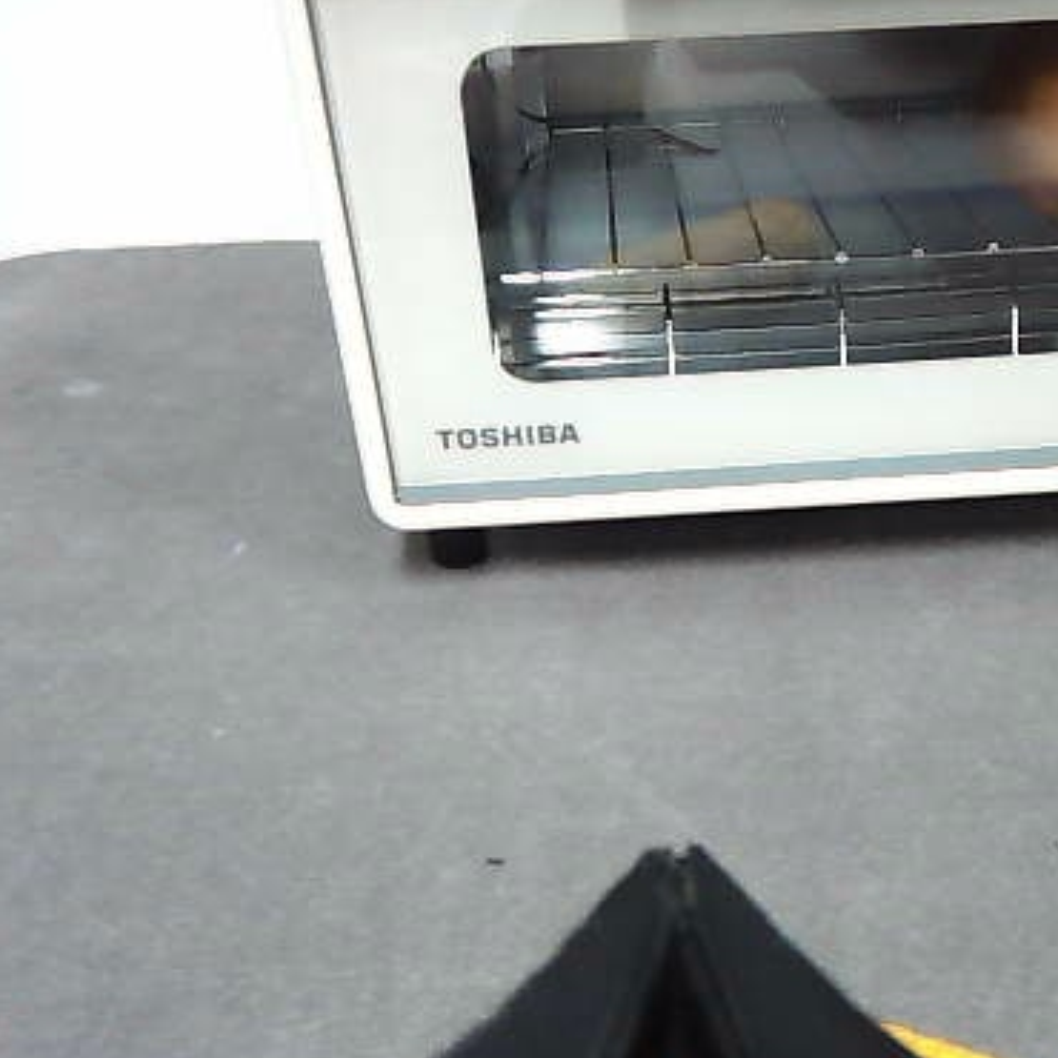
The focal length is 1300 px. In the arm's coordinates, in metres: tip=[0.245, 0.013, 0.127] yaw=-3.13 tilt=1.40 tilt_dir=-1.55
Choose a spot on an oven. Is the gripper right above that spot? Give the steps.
Oven: pixel (882, 427)
Where the gripper would land: below the picture
Offset right in the picture ≈ 0.059 m
Offset up in the picture ≈ 0.271 m
Picture right, in the arm's axes = (cos(yaw), sin(yaw)) = (cos(-3.13), sin(-3.13)) = (-1.000, -0.012)
Picture up, in the arm's axes = (-sin(yaw), cos(yaw)) = (0.012, -1.000)
Move = offset right × picture right + offset up × picture up = 0.059 × (-1.000, -0.012) + 0.271 × (0.012, -1.000) = (-0.056, -0.272) m
Target = tip + move = (0.245, 0.013) + (-0.056, -0.272) = (0.189, -0.259) m
Distance to move = √((-0.056)² + (-0.272)²) = 0.278 m
Lined up (within 0.02 m)? 0.278 ≥ 0.02, so no
